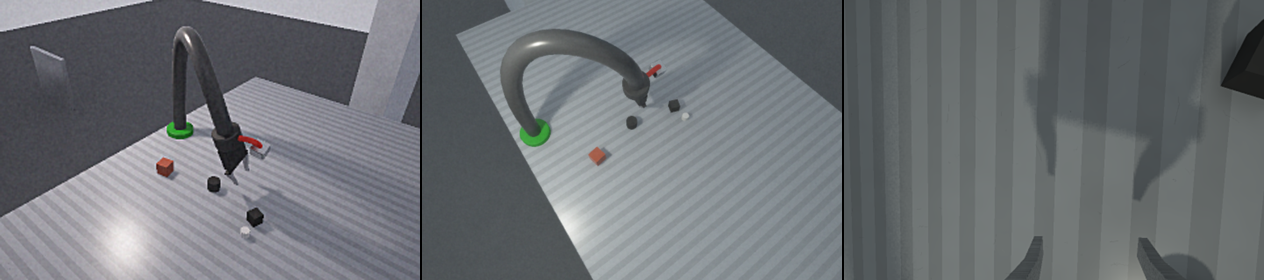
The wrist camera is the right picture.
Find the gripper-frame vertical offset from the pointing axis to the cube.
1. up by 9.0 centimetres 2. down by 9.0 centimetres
1. up by 9.0 centimetres
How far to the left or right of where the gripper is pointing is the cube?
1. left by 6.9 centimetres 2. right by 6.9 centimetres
2. right by 6.9 centimetres
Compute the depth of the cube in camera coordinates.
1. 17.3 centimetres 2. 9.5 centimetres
2. 9.5 centimetres
